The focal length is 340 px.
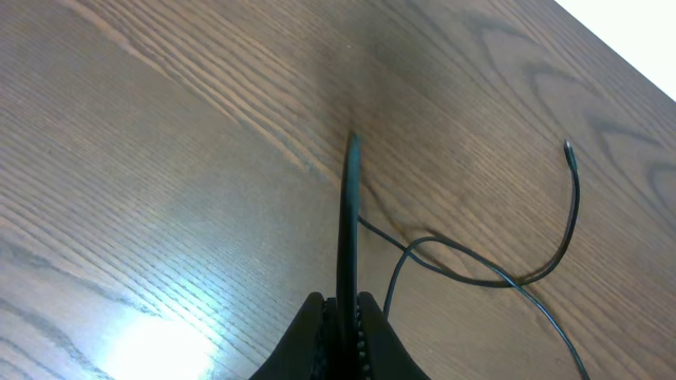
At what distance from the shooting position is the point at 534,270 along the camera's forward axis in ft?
1.255

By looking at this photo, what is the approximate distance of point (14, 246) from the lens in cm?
28.5

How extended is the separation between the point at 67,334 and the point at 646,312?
61.3cm

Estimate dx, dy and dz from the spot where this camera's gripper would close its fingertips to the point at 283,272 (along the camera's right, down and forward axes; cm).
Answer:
(-5.3, 4.5, 23.2)

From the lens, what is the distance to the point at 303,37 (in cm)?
35.0

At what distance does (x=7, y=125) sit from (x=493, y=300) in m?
0.490

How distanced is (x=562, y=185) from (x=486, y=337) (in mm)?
197

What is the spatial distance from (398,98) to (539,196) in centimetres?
19.8

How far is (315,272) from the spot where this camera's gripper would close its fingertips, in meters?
0.244

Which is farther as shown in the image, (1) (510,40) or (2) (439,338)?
(1) (510,40)

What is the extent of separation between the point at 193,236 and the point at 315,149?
14.1 cm

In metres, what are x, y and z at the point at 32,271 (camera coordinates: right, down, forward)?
(-0.260, 0.069, 0.286)

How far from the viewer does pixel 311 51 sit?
350mm

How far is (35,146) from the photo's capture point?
0.963 feet

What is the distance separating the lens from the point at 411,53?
1.224 feet

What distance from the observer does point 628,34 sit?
0.406 metres

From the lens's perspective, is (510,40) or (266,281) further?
(510,40)

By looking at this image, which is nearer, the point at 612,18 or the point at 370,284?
the point at 370,284

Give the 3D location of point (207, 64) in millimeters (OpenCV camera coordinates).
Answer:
(-128, -121, 328)

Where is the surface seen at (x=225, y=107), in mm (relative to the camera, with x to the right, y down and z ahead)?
(-110, -80, 329)

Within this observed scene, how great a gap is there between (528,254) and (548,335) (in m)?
0.092

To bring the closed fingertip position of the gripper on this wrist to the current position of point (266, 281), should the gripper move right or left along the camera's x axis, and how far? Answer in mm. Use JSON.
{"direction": "left", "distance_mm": 69}

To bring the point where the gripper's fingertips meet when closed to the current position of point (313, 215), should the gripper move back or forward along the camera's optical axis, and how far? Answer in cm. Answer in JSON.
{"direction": "forward", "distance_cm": 24.2}

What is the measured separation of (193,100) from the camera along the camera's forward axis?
0.323 metres

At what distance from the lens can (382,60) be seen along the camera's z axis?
1.199ft
